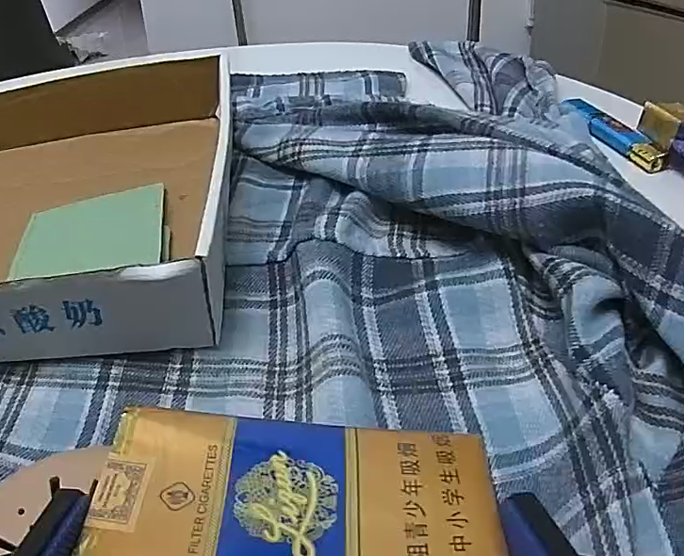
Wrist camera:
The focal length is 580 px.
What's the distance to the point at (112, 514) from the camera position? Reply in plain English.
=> Measured from the camera, the point at (112, 514) is 10.0 cm away.
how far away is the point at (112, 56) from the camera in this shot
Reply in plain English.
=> From the lens, the point at (112, 56) is about 268.9 cm away.
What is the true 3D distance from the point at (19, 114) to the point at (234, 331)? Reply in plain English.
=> The distance from the point at (19, 114) to the point at (234, 331) is 21.8 cm.
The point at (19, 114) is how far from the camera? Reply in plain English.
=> From where the picture was taken, the point at (19, 114) is about 30.3 cm away.
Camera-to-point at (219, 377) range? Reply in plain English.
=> In camera coordinates, the point at (219, 377) has a depth of 19.0 cm.
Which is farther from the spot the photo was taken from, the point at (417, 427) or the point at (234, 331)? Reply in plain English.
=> Depth comparison of the point at (417, 427) and the point at (234, 331): the farther is the point at (234, 331).
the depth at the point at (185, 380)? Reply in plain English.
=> Judging by eye, the point at (185, 380) is 18.9 cm from the camera.
